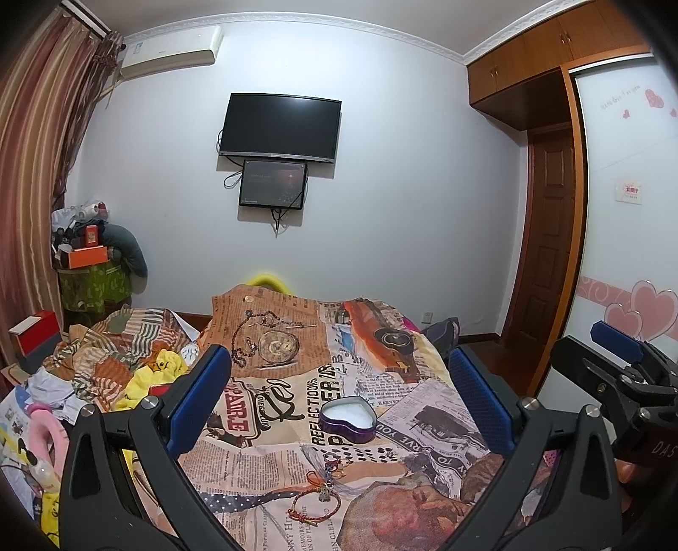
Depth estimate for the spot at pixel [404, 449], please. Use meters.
Around 0.35 meters
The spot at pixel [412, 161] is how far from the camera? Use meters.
Around 1.66 meters
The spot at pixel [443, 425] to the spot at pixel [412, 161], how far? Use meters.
Around 1.68 meters
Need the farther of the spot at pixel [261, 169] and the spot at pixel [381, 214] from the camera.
The spot at pixel [381, 214]
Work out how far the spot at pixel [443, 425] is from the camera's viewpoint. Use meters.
Around 0.41 meters
